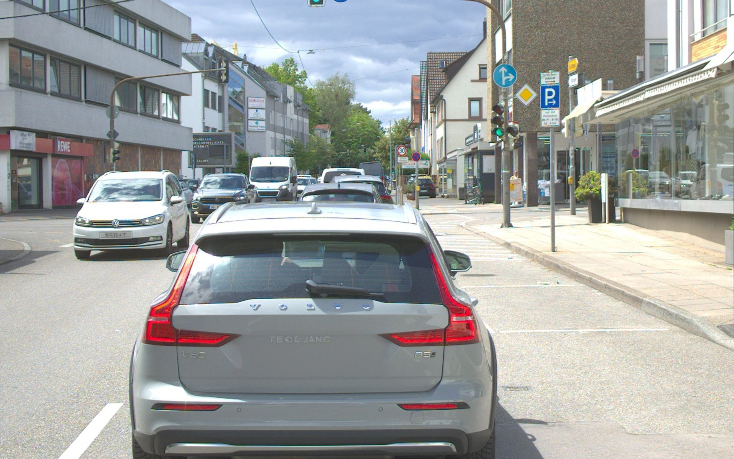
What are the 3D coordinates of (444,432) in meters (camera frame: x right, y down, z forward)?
(0.35, 0.91, 5.81)

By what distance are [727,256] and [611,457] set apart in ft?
49.0

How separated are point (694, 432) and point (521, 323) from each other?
595cm

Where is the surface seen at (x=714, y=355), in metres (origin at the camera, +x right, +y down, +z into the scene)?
(3.18, 1.17, 11.92)

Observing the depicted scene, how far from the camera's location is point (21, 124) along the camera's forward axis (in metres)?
54.4

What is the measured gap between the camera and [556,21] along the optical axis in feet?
164

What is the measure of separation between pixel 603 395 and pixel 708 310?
15.9 ft

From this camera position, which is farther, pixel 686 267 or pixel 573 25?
pixel 573 25

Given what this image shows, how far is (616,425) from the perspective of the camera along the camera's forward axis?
8.65m

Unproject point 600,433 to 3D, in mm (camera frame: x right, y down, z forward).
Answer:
(1498, 1318, 8319)

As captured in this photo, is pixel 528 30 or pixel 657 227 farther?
pixel 528 30

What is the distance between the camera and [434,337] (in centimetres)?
587

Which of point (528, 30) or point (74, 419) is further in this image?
point (528, 30)

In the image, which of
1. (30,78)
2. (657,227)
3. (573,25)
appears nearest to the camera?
(657,227)

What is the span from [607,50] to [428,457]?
45.7 meters

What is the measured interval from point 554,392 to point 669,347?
2.87 m

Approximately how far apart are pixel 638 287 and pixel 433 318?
11612mm

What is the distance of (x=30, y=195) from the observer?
2256 inches

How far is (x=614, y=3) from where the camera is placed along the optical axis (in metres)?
50.0

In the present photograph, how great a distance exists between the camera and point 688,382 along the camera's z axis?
34.0 feet

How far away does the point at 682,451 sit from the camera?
7860 millimetres

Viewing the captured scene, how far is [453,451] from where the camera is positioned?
5.82 meters

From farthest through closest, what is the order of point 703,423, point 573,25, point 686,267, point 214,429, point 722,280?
point 573,25 > point 686,267 > point 722,280 > point 703,423 > point 214,429
